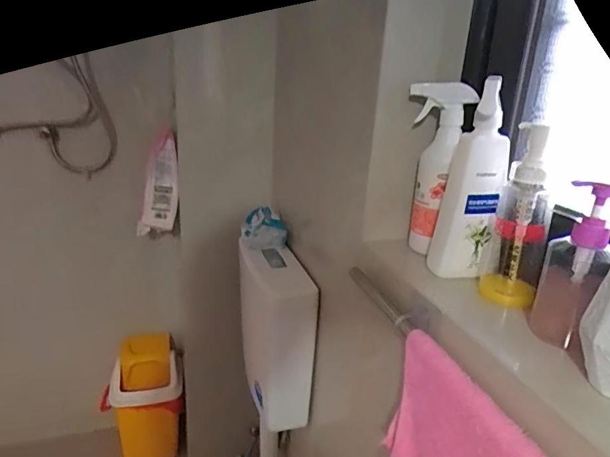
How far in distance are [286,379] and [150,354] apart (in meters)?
0.646

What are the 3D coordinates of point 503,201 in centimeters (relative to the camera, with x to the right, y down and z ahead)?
(22.8, -3.1, 51.4)

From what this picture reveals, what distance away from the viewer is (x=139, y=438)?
4.732 ft

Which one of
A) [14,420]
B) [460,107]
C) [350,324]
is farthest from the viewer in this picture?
[14,420]

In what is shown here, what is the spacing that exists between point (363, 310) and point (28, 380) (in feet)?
4.475

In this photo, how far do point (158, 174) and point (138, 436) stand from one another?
33.60 inches

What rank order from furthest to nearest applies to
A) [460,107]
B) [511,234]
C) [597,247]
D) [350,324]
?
[350,324] > [460,107] > [511,234] > [597,247]

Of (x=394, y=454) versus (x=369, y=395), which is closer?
(x=394, y=454)

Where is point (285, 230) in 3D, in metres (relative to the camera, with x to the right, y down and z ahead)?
(-0.048, 0.006, 1.090)

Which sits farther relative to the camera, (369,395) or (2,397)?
(2,397)

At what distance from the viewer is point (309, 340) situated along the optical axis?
0.952 m

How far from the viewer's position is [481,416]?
398mm

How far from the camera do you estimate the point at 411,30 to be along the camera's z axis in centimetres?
61.7

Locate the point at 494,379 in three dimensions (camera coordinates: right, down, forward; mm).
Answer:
(200, 159, 470)

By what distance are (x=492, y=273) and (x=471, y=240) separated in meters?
0.049

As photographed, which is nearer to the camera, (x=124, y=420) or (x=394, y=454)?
(x=394, y=454)

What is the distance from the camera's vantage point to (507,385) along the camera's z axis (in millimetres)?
459

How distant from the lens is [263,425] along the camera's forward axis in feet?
3.322

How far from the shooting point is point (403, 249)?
689 millimetres

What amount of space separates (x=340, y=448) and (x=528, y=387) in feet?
2.354

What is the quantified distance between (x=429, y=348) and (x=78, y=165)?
4.039ft

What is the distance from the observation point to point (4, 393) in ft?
5.147

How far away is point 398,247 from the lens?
69.2cm
